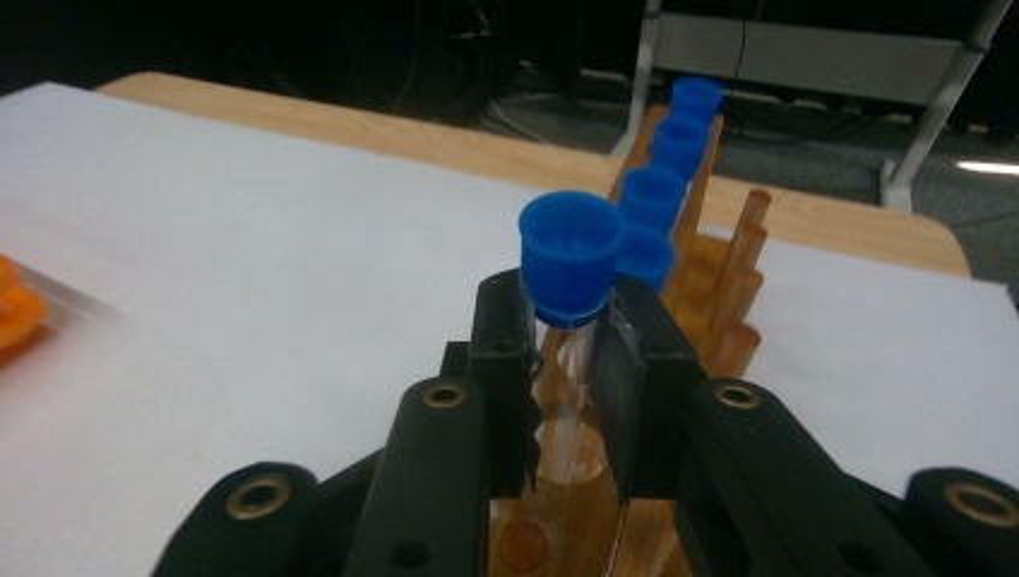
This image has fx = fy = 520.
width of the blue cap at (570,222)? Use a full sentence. Width-wise, the blue cap at (570,222) comes in at 1.3 cm.
